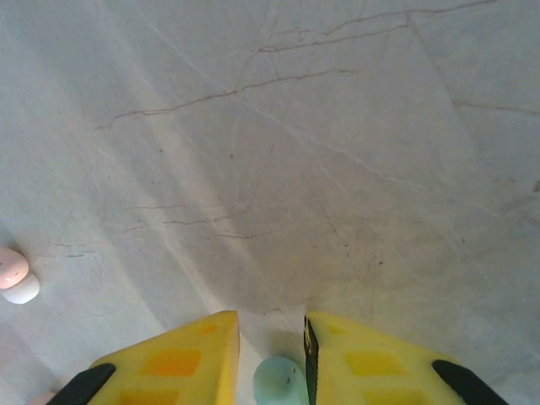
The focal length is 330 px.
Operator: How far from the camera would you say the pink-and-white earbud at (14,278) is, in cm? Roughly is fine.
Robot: The pink-and-white earbud at (14,278) sits about 13 cm away.
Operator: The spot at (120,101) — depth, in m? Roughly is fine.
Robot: 0.09 m.
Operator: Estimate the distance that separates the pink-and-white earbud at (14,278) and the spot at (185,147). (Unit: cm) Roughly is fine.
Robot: Roughly 10 cm in a straight line.
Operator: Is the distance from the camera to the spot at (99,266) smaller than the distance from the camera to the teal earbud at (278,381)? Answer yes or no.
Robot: No.
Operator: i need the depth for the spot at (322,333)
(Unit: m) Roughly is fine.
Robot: I'd say 0.07 m.
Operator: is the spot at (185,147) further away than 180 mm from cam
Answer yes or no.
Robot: No.
